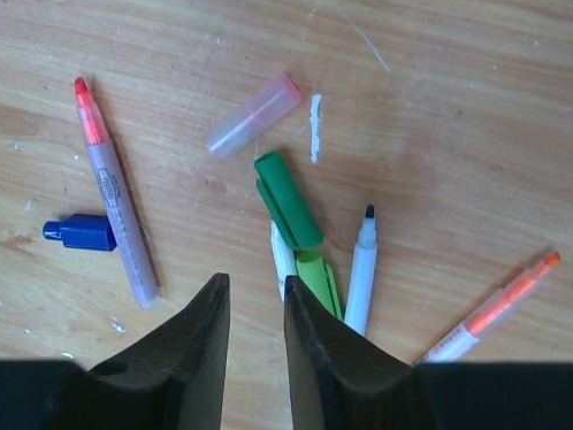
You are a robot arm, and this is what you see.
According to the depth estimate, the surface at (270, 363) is 8.7 inches from the camera.
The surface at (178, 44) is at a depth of 6.5 inches.
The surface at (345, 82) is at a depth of 6.4 inches.
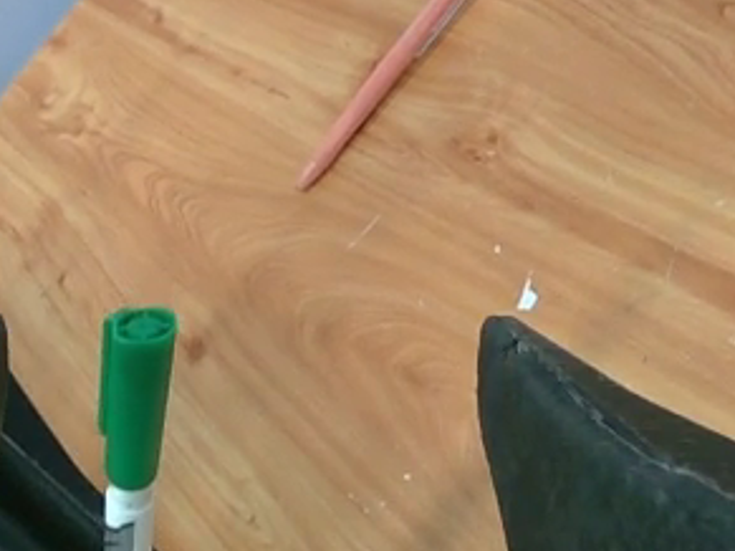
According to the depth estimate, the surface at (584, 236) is 16.1 inches from the camera.
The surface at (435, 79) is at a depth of 19.4 inches.
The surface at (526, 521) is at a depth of 5.1 inches.
